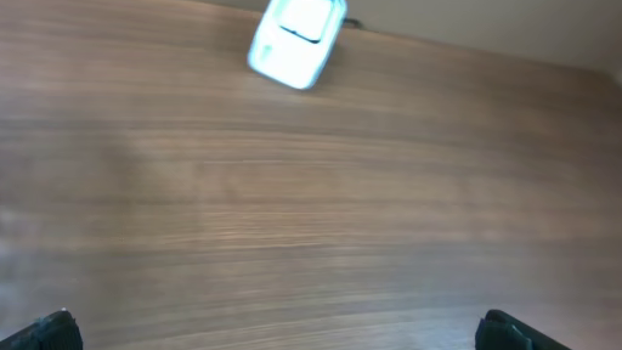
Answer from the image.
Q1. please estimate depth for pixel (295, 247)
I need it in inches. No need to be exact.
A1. 17 inches

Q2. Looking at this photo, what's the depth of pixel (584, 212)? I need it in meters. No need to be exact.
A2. 0.64 meters

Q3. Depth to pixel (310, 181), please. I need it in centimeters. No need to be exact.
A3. 48 centimeters

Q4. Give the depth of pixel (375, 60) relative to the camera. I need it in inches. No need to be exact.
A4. 26 inches

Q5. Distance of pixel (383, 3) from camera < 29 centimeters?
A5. no

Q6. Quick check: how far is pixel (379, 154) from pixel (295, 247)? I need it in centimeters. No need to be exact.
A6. 19 centimeters

